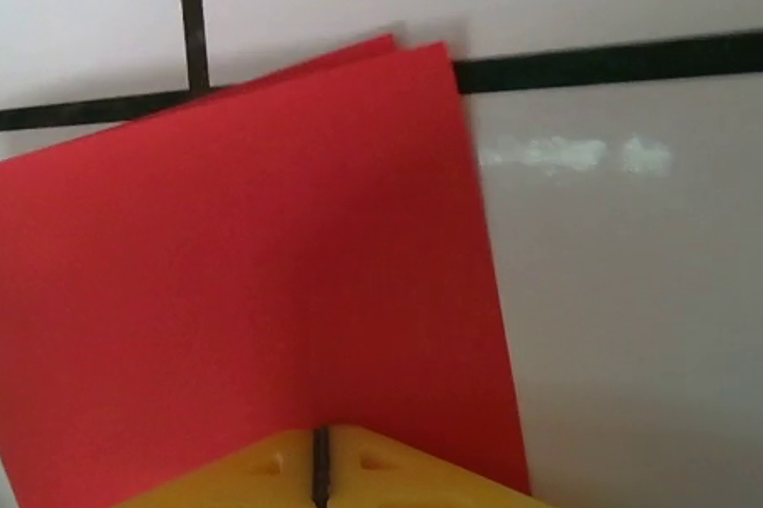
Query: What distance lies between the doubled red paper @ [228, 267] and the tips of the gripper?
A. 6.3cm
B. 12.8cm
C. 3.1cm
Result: C
